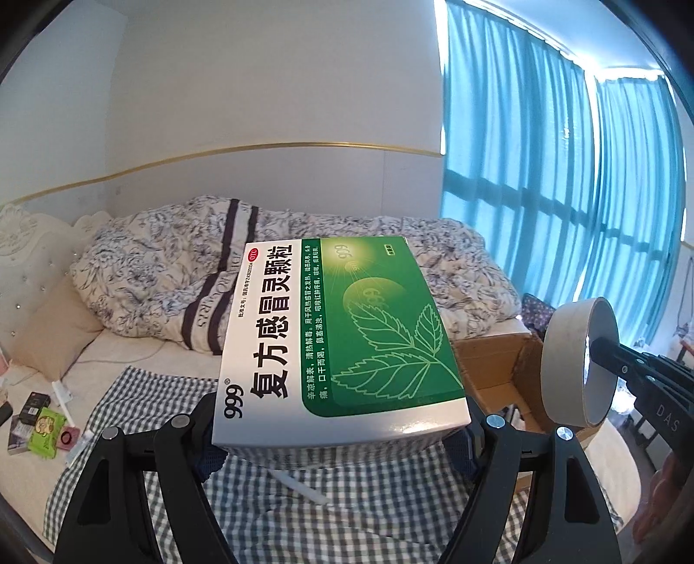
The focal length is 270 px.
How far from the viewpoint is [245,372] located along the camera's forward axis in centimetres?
7.5

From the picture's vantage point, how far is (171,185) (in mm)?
1183

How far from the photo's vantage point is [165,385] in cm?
52.6

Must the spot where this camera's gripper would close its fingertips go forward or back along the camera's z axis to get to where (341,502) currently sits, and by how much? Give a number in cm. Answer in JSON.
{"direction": "forward", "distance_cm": 19.8}

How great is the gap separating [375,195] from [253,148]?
2.221 feet

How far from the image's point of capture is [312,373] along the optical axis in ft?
0.24

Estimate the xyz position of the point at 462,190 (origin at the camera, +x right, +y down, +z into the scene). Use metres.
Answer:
(0.738, -0.630, 1.363)

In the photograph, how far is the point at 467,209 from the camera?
4.656 ft

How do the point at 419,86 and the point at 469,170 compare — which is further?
the point at 469,170

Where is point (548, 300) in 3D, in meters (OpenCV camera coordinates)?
(1.814, 0.020, 1.773)

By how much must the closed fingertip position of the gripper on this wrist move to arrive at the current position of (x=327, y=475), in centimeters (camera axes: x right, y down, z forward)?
(-1.6, 25.9, 24.3)

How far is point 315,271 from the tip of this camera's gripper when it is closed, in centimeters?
5.4

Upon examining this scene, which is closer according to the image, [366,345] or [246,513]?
[366,345]

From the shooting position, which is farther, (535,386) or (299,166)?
(299,166)

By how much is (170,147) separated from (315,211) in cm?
93.0

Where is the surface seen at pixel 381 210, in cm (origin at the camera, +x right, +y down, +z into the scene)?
(23.4, -46.0, 134.3)

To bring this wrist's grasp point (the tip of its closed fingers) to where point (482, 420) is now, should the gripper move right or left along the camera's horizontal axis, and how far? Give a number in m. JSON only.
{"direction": "right", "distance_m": 0.047}

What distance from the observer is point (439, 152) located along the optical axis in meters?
1.22

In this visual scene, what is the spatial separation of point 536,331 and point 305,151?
193.2cm

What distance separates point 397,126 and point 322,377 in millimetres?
1442

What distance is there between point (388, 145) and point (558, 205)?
140.6cm

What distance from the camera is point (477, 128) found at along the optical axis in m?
1.19

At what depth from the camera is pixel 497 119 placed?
114.2 cm

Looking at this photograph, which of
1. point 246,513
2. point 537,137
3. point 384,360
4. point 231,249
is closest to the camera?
point 384,360

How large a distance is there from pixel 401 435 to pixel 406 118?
1.48 m

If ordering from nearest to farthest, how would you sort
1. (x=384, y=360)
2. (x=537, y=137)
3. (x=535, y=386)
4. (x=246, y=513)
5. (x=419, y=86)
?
(x=384, y=360) → (x=246, y=513) → (x=535, y=386) → (x=419, y=86) → (x=537, y=137)

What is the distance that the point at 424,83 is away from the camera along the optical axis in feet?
3.39
